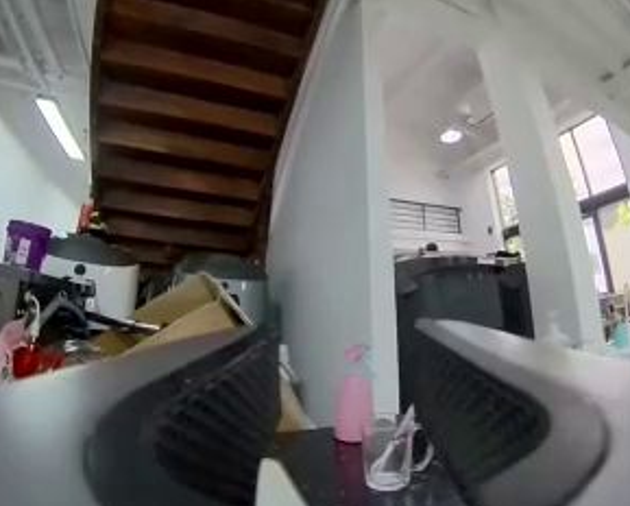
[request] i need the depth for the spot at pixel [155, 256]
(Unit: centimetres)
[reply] Looks like 247.8 centimetres.
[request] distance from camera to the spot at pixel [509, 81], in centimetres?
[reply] About 138.0 centimetres from the camera.
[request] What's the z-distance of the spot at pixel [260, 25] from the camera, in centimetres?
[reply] Maybe 155.4 centimetres.
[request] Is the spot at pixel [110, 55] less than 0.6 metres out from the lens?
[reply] No.
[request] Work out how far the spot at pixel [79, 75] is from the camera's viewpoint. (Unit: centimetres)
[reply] About 200.1 centimetres from the camera.
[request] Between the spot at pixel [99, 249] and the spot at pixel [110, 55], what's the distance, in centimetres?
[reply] Close to 106.7 centimetres.
